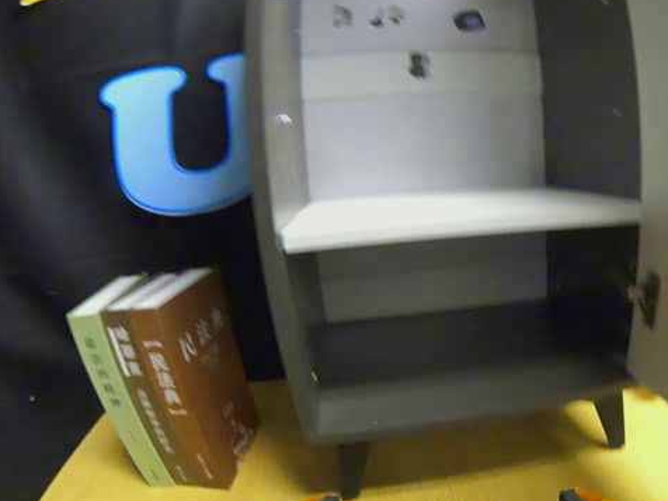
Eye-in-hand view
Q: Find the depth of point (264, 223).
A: Around 14.2 in.
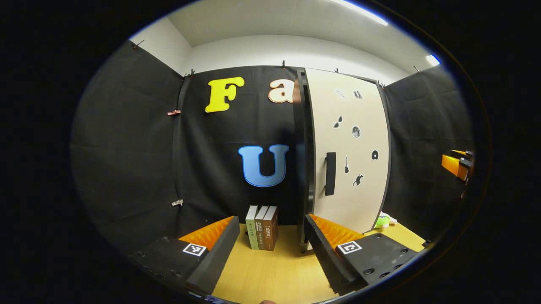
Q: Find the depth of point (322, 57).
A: Around 35.1 in.
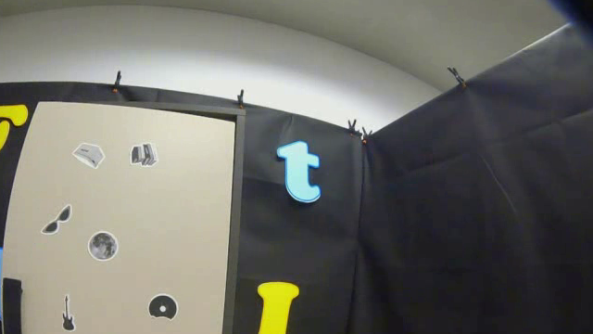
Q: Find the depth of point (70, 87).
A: Around 35.0 in.
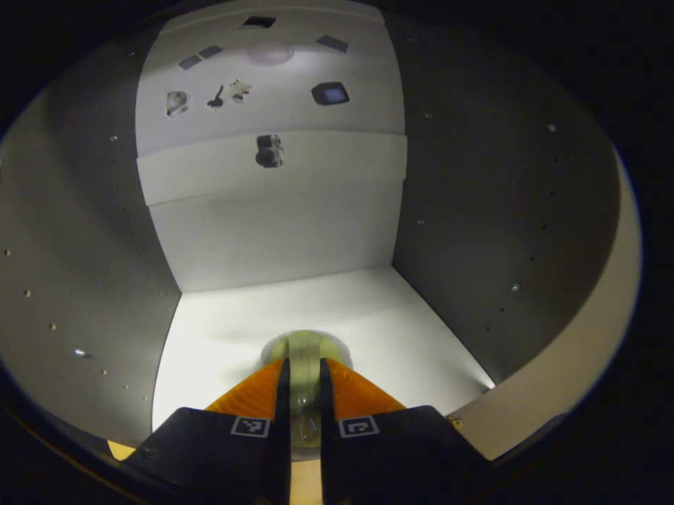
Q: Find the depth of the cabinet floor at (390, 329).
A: Around 10.1 in.
